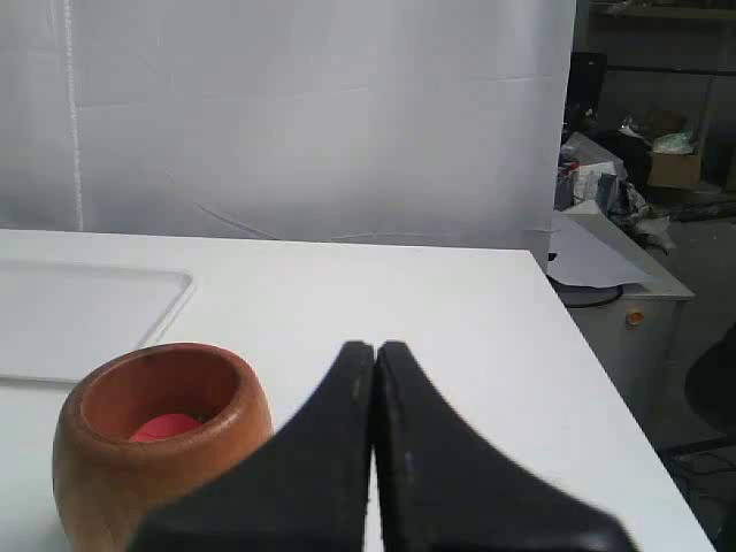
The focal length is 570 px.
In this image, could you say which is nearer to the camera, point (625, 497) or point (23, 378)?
point (625, 497)

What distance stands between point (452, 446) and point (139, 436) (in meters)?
0.259

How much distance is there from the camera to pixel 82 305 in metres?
0.566

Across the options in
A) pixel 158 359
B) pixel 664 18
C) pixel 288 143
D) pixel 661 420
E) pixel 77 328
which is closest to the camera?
pixel 158 359

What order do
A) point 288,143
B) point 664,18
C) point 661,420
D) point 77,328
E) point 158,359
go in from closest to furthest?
point 158,359 → point 77,328 → point 288,143 → point 661,420 → point 664,18

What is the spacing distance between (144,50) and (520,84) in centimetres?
48.2

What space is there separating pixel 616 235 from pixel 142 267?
3.012 feet

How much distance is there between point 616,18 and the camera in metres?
2.925

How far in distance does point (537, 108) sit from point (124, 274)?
536 mm

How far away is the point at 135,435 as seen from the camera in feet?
0.960

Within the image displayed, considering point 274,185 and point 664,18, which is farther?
point 664,18

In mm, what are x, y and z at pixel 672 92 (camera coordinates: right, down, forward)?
(1556, -817, 2915)

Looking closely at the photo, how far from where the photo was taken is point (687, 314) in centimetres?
101.0

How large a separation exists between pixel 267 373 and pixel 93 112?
49.3 cm

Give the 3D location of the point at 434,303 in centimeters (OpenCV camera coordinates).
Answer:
(7.2, 5.3, 60.3)

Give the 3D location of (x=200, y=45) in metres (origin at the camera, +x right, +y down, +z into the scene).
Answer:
(-0.213, -0.267, 0.733)

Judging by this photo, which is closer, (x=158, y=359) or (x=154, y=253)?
(x=158, y=359)

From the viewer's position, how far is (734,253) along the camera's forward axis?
7.433ft

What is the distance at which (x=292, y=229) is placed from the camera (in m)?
0.827

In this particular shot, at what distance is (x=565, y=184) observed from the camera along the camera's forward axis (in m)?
2.291

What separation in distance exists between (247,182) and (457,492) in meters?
0.769

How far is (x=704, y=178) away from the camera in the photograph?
284.2cm

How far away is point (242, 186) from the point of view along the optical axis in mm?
805
